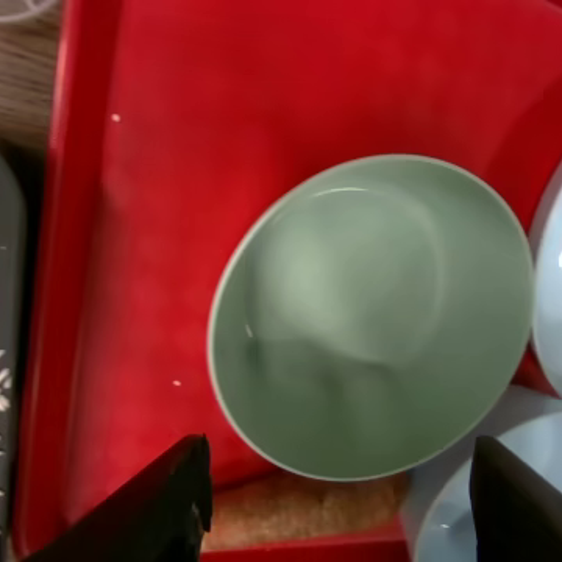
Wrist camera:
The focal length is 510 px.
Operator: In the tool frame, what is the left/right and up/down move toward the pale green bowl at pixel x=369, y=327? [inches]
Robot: right by 0.5 in, down by 1.7 in
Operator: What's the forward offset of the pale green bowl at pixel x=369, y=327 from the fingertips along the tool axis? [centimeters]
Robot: approx. 12.0 cm
